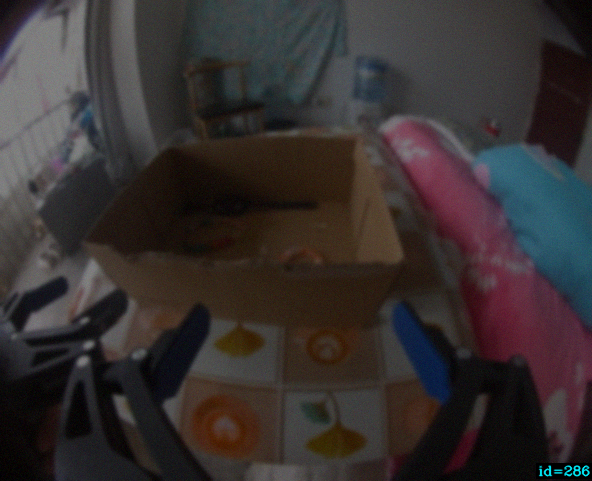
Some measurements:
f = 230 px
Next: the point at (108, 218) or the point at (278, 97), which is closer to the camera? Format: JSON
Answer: {"value": "point at (108, 218)"}
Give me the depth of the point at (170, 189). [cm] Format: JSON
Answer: {"value_cm": 32.1}
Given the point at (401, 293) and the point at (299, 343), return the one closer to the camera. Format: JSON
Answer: {"value": "point at (299, 343)"}
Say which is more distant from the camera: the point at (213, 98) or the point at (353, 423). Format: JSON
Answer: {"value": "point at (213, 98)"}
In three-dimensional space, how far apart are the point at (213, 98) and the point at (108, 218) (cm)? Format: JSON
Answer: {"value_cm": 175.0}
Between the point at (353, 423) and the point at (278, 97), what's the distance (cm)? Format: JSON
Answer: {"value_cm": 180.5}
